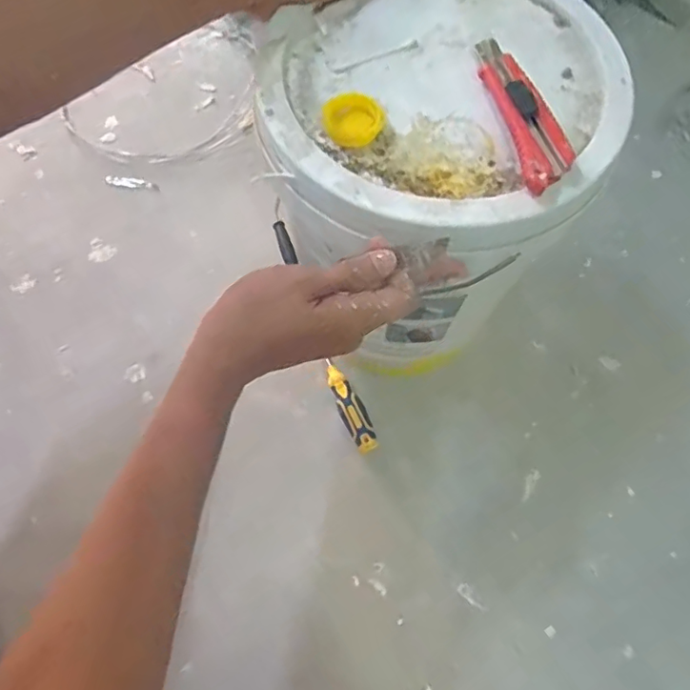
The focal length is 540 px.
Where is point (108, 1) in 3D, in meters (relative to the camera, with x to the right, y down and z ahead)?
(-0.149, -0.216, 0.341)

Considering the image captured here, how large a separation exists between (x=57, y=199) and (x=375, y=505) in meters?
0.637

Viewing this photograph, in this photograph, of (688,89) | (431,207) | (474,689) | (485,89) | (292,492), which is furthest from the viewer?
(688,89)

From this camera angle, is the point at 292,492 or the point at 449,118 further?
the point at 292,492

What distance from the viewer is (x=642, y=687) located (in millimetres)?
624

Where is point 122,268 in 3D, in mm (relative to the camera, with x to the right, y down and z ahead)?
(-319, -110, 778)

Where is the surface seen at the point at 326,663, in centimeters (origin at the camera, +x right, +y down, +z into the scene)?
(-2.0, 35.0, 59.6)

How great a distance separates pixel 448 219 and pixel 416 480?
40.5cm

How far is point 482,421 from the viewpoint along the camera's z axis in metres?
0.700

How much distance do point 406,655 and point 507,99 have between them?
0.560 metres

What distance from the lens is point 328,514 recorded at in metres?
0.669

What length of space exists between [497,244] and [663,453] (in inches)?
17.78

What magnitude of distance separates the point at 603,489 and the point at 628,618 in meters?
0.141

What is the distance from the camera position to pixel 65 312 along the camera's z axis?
0.747 m

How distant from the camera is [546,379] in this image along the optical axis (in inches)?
28.14

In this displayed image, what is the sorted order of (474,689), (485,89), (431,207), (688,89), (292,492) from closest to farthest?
(431,207), (485,89), (474,689), (292,492), (688,89)

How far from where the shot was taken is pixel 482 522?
2.159 ft

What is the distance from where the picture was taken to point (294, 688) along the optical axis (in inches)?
23.12

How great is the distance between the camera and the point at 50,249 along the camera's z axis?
30.46 inches

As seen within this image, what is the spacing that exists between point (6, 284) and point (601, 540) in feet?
2.760

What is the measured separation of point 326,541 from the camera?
25.77 inches

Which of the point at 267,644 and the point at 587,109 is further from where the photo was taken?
the point at 267,644

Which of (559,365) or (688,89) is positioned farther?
(688,89)
